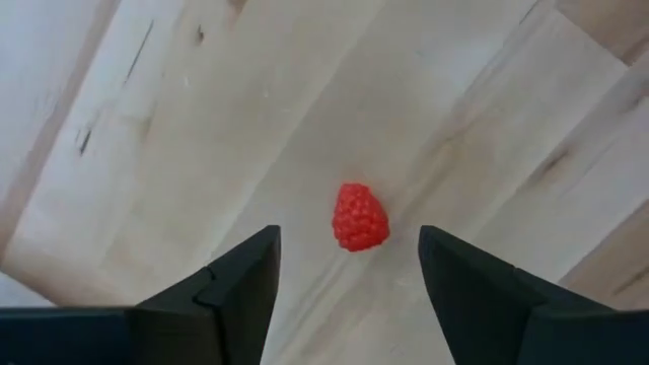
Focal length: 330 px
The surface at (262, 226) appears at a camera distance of 0.15 meters.
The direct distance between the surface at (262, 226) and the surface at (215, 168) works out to 0.03 meters.
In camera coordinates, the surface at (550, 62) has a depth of 0.12 meters.
